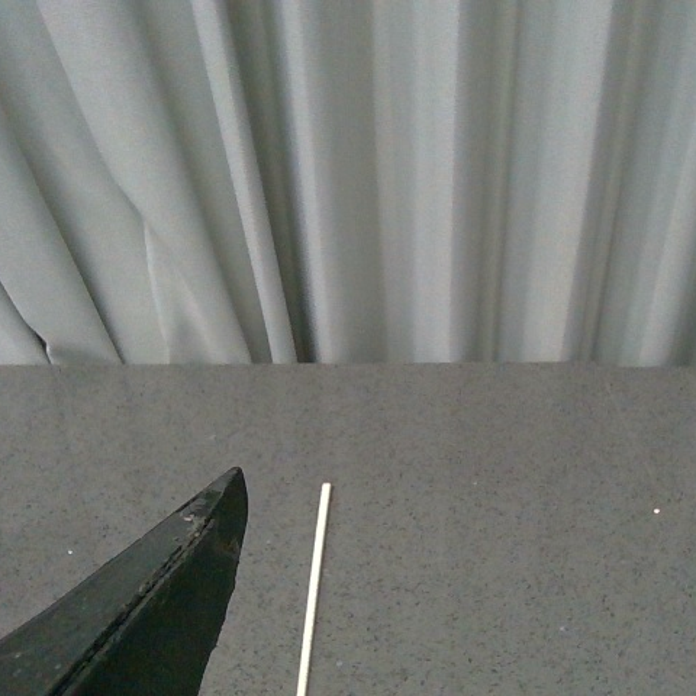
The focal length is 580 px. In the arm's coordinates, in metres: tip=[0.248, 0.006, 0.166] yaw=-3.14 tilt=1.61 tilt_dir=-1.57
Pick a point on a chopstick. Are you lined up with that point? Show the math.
Chopstick: pixel (311, 596)
Going straight down, the gripper lands: below the image
Gap right in the image: about -0.098 m
Gap up in the image: about 0.202 m
Image right, in the arm's axes = (cos(yaw), sin(yaw)) = (cos(-3.14), sin(-3.14)) = (-1.000, -0.002)
Image up, in the arm's axes = (-sin(yaw), cos(yaw)) = (0.002, -1.000)
Move = gap right * image right + gap up * image up = -0.098 * (-1.000, -0.002) + 0.202 * (0.002, -1.000) = (0.098, -0.202) m
Goal = tip + move = (0.248, 0.006) + (0.098, -0.202) = (0.346, -0.196) m
Distance to move = sqrt(0.098^2 + (-0.202)^2) = 0.225 m
Lined up (within 0.02 m)? 0.225 >= 0.02, so no
